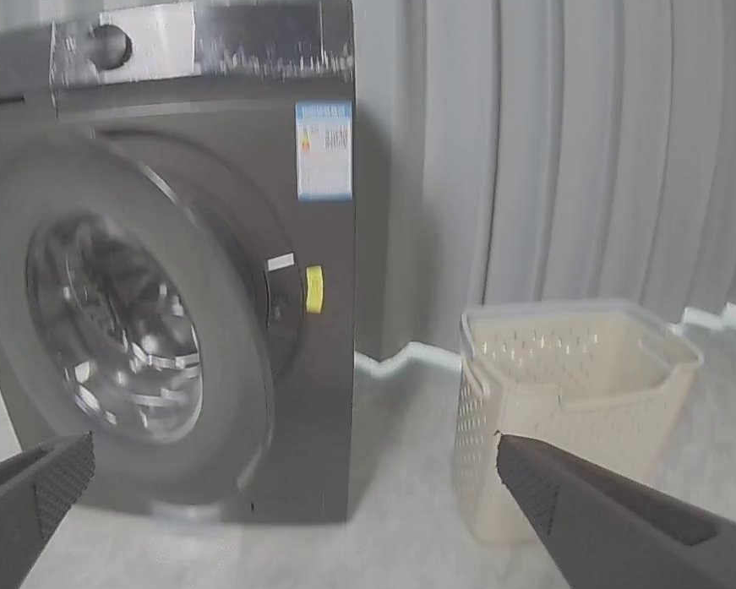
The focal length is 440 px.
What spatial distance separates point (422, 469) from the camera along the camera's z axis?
0.934 m

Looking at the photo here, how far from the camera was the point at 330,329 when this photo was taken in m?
0.597

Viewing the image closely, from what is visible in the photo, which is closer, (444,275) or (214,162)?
(214,162)

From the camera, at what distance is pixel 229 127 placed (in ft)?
1.536

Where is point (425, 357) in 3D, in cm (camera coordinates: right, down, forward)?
(17.1, 18.6, 132.6)

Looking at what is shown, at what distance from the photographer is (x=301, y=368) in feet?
2.026

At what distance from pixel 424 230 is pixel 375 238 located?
0.158 metres

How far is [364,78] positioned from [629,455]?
0.945 meters

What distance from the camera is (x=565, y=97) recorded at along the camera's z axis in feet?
3.527

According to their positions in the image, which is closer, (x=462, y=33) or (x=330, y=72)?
(x=330, y=72)

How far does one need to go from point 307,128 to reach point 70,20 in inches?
13.03

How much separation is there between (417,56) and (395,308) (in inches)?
26.01

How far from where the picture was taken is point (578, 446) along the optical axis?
662 millimetres

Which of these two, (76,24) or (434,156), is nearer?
(76,24)

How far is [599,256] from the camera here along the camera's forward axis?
1.269m

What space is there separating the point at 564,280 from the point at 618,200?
283 millimetres

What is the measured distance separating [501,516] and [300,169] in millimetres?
649

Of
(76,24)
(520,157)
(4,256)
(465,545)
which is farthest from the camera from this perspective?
(520,157)

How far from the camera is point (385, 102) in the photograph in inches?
38.90

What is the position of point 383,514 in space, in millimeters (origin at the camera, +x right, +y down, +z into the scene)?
(39, 420, 818)

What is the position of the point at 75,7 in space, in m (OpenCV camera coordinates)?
(-0.676, -0.669, 0.741)

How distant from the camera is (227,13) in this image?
416mm

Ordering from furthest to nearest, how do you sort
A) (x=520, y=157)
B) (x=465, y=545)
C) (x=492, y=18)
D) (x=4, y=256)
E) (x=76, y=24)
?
(x=520, y=157) > (x=492, y=18) > (x=465, y=545) > (x=4, y=256) > (x=76, y=24)
